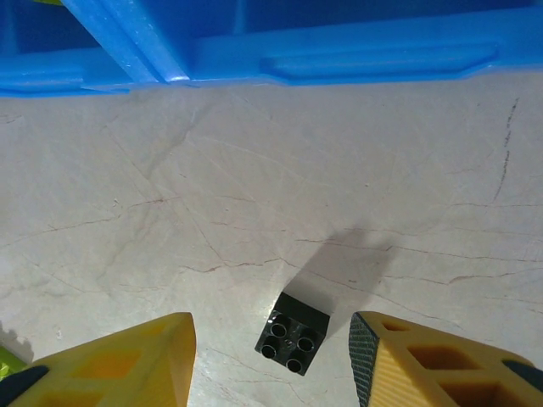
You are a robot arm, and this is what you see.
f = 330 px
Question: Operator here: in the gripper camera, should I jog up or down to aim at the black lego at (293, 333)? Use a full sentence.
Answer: Seen from the hand camera, aiming at the black lego at (293, 333) calls for a shift down.

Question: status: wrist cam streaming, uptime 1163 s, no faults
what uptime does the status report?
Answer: 1163 s

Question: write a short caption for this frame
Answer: A gripper's two fingers sit on either side of a small toy brick on a veined pale surface.

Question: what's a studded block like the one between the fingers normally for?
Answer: It's a toy building brick that snaps onto others to build things.

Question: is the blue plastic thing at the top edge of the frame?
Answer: Yes, along the top

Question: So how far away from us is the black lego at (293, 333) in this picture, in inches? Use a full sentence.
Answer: The z-distance from the camera to the black lego at (293, 333) is 7.2 in.

